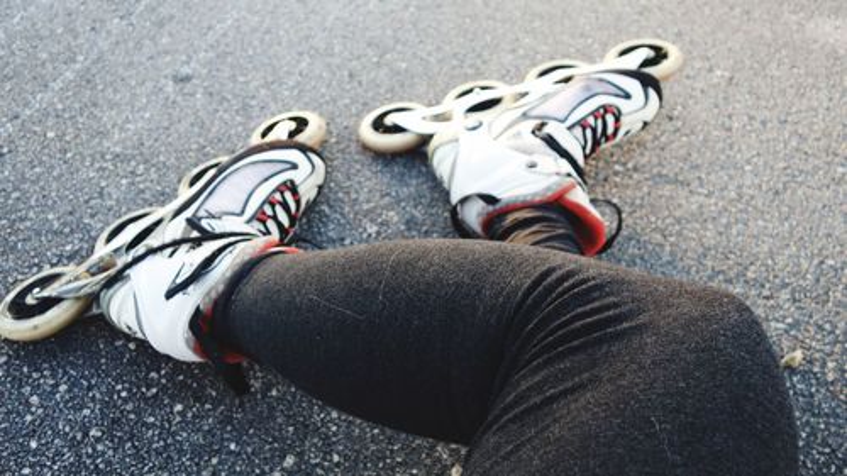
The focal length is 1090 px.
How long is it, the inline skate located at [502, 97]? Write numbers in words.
thirty-five centimetres
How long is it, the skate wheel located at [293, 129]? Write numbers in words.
eight centimetres
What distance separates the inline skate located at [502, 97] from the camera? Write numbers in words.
one hundred sixteen centimetres
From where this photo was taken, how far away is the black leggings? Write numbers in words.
seventy-seven centimetres
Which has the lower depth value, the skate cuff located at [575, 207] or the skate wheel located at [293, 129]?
the skate cuff
